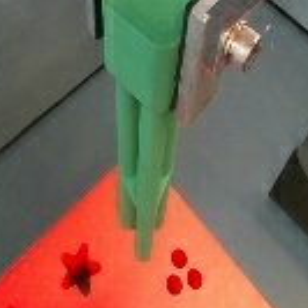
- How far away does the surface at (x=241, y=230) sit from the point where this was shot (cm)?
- 42.7 centimetres.
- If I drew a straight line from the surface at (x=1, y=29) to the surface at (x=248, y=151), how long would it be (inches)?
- 12.6 inches.
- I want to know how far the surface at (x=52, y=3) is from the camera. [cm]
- 42.2 centimetres.
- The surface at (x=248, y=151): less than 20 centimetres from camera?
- No.
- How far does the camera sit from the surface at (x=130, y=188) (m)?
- 0.198 metres.
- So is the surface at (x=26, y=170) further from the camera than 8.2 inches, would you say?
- Yes.
